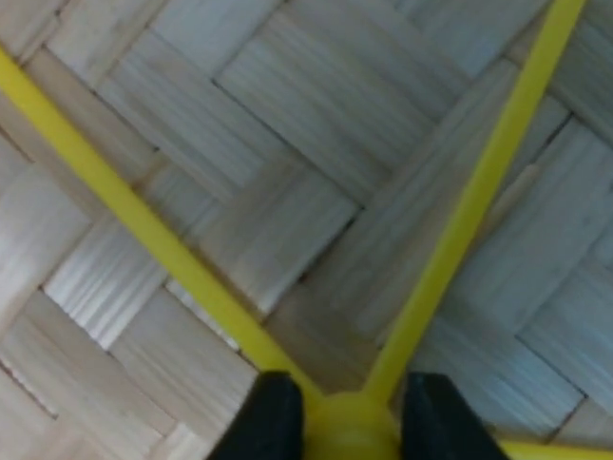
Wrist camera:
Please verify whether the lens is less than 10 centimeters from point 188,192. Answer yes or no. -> no
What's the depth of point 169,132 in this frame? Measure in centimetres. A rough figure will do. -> approx. 12 centimeters
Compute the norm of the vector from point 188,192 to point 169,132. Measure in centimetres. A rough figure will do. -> approx. 1 centimeter
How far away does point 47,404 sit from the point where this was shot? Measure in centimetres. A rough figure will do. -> approx. 13 centimeters
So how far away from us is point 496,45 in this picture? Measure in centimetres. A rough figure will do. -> approx. 12 centimeters
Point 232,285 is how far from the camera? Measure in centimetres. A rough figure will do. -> approx. 12 centimeters
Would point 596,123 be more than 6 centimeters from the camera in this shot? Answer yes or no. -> yes
